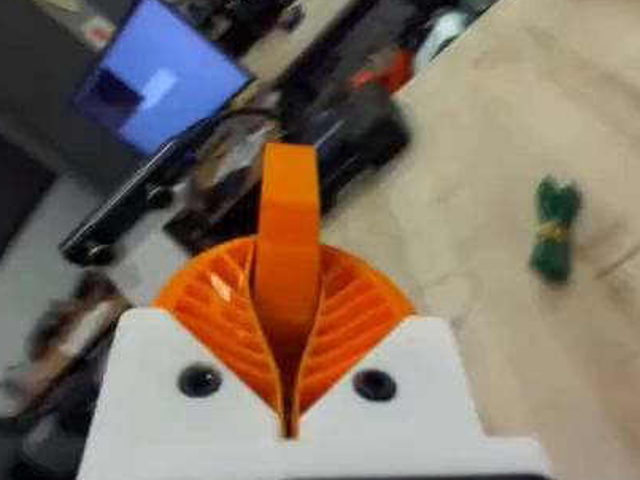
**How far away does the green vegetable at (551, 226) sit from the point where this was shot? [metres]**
0.504

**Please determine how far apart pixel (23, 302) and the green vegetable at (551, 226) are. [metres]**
2.767

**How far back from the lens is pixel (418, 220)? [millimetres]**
689

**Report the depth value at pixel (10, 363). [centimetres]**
249.5

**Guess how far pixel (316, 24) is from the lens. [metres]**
2.378

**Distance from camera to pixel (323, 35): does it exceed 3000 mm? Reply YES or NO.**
NO

